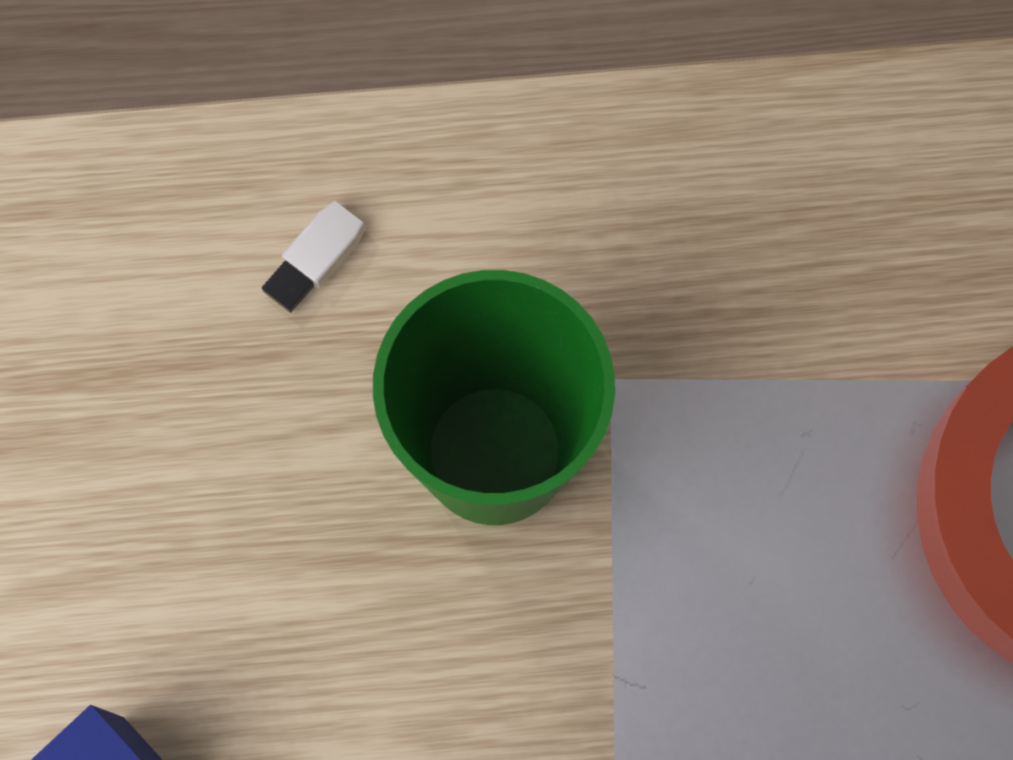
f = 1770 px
Question: If you measured straight from the cup seen at (494,392) to the USB stick seen at (314,255) with a ruler, what would you get?
Answer: 2.9 in.

Question: camera to the USB stick seen at (314,255) distance pls
Answer: 22.4 in.

Question: Estimate how far from the lens the cup seen at (494,392) is.
Answer: 22.1 in.

Question: Need the farther of pixel (461,304) and pixel (736,183) from the camera.
Answer: Pixel (736,183).

Question: Give me the depth of pixel (902,235).
Answer: 22.8 in.

Question: Would you say pixel (448,474) is behind pixel (555,485), depth-wise, from the camera's view?
Answer: Yes.

Question: Please tell me the depth of pixel (1009,598) as seen from the camera.
Answer: 20.6 in.

